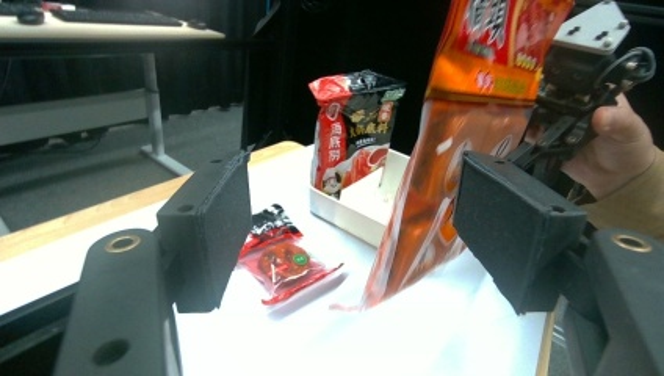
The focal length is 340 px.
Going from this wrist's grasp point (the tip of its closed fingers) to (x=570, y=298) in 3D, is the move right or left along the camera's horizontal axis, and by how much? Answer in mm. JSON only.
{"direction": "right", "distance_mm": 46}

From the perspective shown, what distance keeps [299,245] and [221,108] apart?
243.6cm

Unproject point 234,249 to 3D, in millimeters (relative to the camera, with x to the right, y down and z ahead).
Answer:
(-27, 17, 93)

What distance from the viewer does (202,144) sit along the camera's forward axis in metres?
2.103

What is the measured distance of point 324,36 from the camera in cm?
141.7

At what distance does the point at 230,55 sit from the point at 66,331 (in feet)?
8.966

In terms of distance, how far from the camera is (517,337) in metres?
0.382

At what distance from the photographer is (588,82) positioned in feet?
0.927

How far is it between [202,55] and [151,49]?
133.9 centimetres

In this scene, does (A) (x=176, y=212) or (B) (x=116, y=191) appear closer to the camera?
(A) (x=176, y=212)

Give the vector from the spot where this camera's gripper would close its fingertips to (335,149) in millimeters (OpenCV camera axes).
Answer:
(1, -50, 376)

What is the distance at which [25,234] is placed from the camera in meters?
0.414

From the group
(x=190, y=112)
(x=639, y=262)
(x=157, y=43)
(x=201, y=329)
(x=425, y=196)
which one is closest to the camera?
(x=639, y=262)

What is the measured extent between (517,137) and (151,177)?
1.810 m

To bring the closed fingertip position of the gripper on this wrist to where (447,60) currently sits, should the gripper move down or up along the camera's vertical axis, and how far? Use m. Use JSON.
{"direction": "up", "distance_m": 0.060}

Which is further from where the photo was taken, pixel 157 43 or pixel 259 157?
pixel 157 43

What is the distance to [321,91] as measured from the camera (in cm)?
43.1

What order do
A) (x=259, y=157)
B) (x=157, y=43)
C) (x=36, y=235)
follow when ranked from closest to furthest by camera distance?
1. (x=36, y=235)
2. (x=259, y=157)
3. (x=157, y=43)

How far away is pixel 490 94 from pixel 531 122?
0.447ft

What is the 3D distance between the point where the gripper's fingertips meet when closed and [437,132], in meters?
0.104

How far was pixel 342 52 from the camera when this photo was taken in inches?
54.60

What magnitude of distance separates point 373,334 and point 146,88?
1.738 meters

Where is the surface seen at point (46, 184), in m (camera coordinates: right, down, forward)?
(-1.322, -0.021, 1.560)

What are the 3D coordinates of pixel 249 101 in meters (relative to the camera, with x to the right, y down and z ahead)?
(-0.376, -0.401, 1.558)

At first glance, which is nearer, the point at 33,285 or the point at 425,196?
the point at 425,196

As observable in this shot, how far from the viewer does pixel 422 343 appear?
0.358 meters

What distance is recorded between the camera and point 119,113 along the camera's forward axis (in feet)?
5.451
